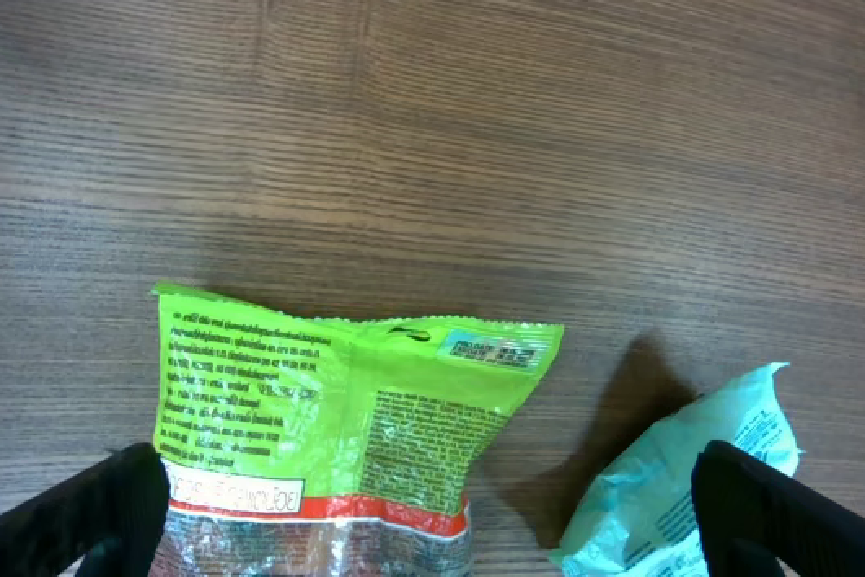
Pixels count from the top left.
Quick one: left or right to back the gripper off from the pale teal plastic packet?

left

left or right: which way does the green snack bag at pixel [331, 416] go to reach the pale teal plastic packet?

right

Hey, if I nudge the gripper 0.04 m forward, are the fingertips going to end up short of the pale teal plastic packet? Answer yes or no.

yes

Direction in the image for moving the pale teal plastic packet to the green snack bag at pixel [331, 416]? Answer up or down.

up

